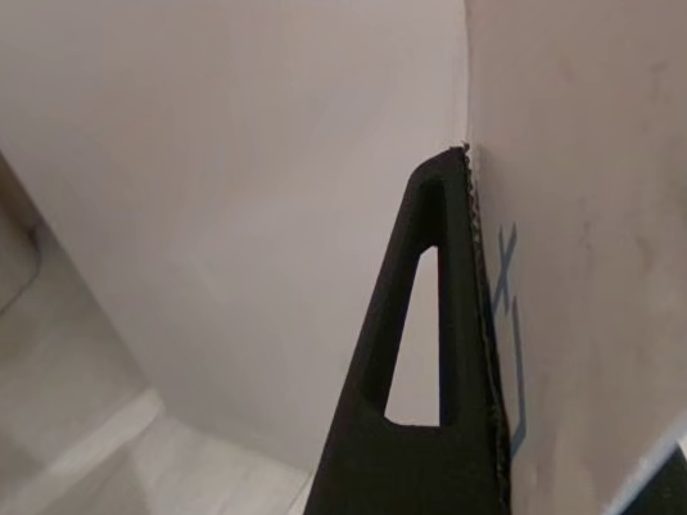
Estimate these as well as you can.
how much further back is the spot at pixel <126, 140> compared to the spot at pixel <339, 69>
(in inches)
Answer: 5.1 inches
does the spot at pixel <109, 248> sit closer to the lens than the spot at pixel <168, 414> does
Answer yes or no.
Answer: yes
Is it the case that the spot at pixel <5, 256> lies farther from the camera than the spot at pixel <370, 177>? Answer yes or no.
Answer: yes
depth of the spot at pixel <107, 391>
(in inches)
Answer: 40.0 inches
